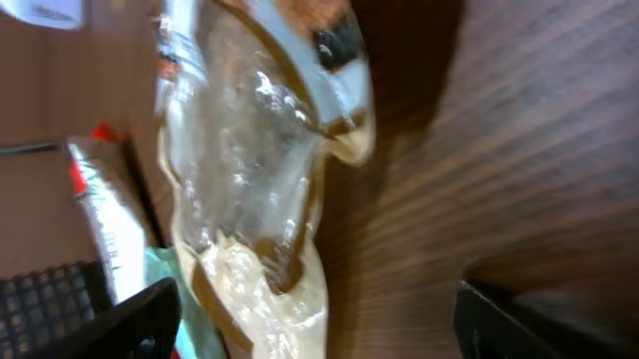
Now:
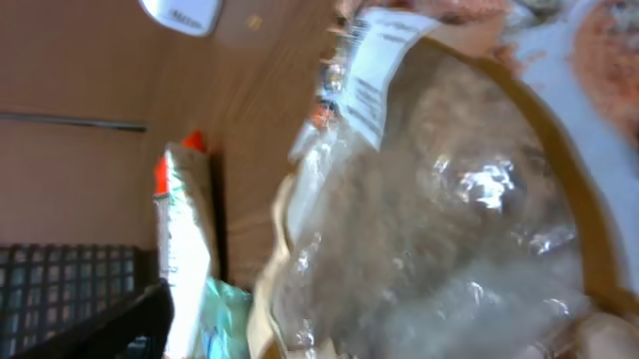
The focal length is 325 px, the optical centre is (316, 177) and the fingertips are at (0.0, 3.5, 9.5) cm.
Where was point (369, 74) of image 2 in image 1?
[182, 27]
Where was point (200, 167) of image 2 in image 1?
[112, 154]
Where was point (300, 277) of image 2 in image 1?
[191, 200]
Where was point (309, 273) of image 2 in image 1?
[196, 195]
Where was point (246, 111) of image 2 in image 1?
[136, 90]
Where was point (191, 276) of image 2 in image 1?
[131, 254]
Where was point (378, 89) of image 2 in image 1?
[188, 37]
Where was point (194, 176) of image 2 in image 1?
[107, 163]
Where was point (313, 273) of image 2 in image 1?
[198, 193]
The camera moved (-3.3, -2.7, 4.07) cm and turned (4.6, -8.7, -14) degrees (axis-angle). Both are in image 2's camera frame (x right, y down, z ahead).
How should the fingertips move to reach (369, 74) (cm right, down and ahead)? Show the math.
In image 1: (182, 27)
Lens distortion: small
Without the rotation = (182, 27) rotated by (-4.6, 8.7, 14) degrees = (273, 43)
Shift in x = 273 - 369 = -96 px
Pixels from centre = 273 - 316 = -43 px
Depth = (focal length * move right - pixels from centre * move ahead) / shift = (325 * (-3.3) - (-43) * 4.07) / (-96) = (-1072.5 - (-175.01)) / (-96) = -897.49 / (-96) = 9.3 cm
Right of the camera = (x - centre x) * depth / focal length = (369 - 316) * 9.3 / 325 = 1.5 cm
Down from the camera = (y - centre y) * depth / focal length = (74 - 177) * 9.3 / 325 = -2.9 cm
Offset = (right, down, depth) - fingertips = (1.5, -2.9, 9.3) - (0.0, 3.5, 9.5) = (1.5, -6.4, -0.2) cm
Is that point where the fingertips would close? no
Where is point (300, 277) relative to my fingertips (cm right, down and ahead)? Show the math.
In image 1: (191, 200)
Lens distortion: small
Without the rotation = (191, 200) rotated by (-4.6, 8.7, 14) degrees = (239, 201)
Shift in y = 201 - 277 = -76 px
Pixels from centre = 201 - 177 = 24 px
Depth = (focal length * move down - pixels from centre * move ahead) / shift = (325 * (-2.7) - 24 * 4.07) / (-76) = (-877.5 - 97.68) / (-76) = -975.18 / (-76) = 12.8 cm
Right of the camera = (x - centre x) * depth / focal length = (300 - 316) * 12.8 / 325 = -0.6 cm
Down from the camera = (y - centre y) * depth / focal length = (277 - 177) * 12.8 / 325 = 3.9 cm
Offset = (right, down, depth) - fingertips = (-0.6, 3.9, 12.8) - (0.0, 3.5, 9.5) = (-0.6, 0.4, 3.3) cm
Is that point where the fingertips would close? no
